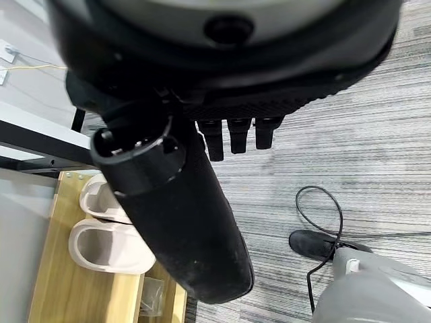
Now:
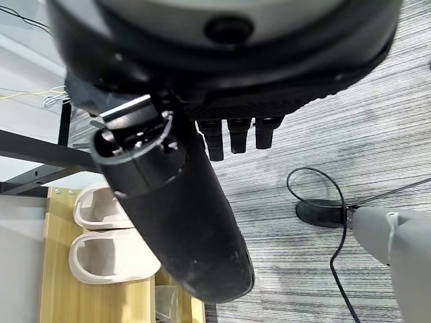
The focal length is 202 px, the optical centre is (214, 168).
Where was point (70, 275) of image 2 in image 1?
[67, 255]
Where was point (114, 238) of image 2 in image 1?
[114, 231]
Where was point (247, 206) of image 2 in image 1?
[244, 218]
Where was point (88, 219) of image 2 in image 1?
[92, 207]
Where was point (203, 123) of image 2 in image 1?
on the gripper
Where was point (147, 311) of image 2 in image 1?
[133, 302]
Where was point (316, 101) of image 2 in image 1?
[331, 130]
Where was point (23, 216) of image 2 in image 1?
[33, 194]
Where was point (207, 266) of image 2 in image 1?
on the gripper
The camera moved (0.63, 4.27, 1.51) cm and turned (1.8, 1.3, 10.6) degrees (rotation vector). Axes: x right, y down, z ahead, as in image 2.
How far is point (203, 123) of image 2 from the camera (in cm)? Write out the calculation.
In image 1: it moves with the camera, so can't triangulate
Depth by eye ≈ 10.1 cm
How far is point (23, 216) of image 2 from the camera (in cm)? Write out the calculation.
In image 1: (33, 194)
Lens distortion: small
Corrected for the turn = (33, 194) rotated by (-1.8, -1.3, -10.6) degrees = (32, 235)
Disparity in y = 235 - 216 = 19 px
Pixels from centre = 235 - 168 = 67 px
Depth = (focal length * move down - pixels from centre * move ahead) / disparity = (202 * 4.27 - 67 * 1.51) / 19 = (862.54 - 101.17) / 19 = 761.37 / 19 = 40.1 cm
